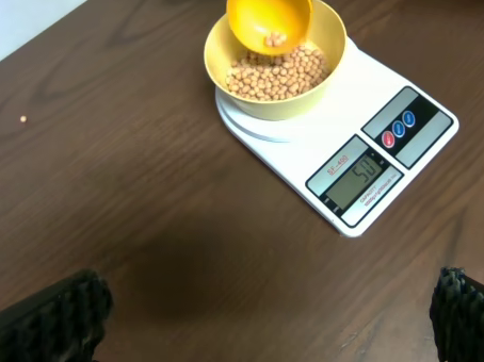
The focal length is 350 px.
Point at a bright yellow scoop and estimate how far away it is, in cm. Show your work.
Pixel: (270, 17)
Opposite edges: (228, 18), (310, 18)
Apparent size = 310 - 228 = 82 px
True size ≈ 6.5 cm
Distance from the camera = focal length × true size / apparent size = 350 × 6.5 / 82 = 27.7 cm
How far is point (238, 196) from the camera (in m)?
0.319
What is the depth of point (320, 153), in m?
0.304
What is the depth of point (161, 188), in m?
0.331
